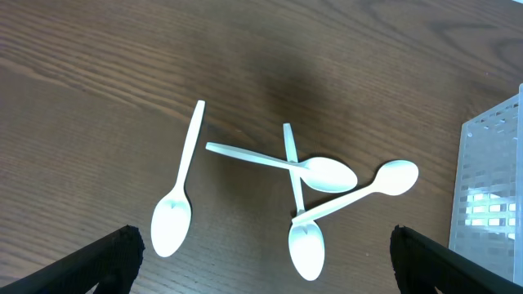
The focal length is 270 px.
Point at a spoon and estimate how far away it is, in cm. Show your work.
Location: (172, 215)
Edges: (162, 256), (201, 100)
Apparent span = √((201 − 162)² + (256 − 100)²) = 161 px
Actual span ≈ 17.1 cm
Depth = focal length × actual span ÷ apparent span = 270 × 17.1 ÷ 161 = 28.7 cm
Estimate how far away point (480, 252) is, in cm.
25.1
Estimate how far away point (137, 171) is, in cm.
28.1
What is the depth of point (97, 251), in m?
0.07
